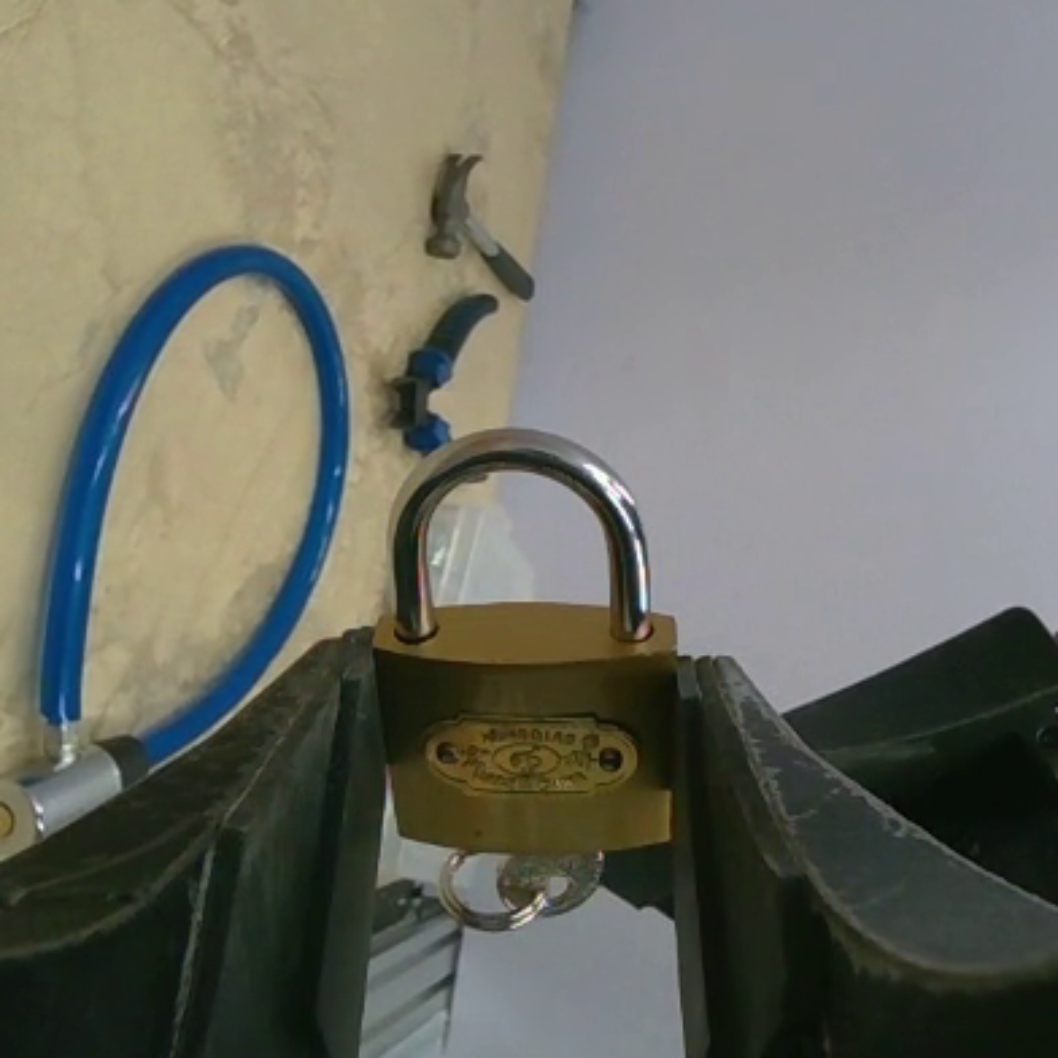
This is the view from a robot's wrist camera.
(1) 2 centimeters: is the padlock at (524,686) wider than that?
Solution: yes
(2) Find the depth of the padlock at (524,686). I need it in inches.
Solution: 5.2
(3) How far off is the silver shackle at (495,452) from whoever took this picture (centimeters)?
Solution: 12.8
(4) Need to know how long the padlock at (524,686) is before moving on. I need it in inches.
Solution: 2.0
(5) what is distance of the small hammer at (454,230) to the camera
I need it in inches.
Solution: 25.6
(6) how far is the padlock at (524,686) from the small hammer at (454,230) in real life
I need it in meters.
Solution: 0.549
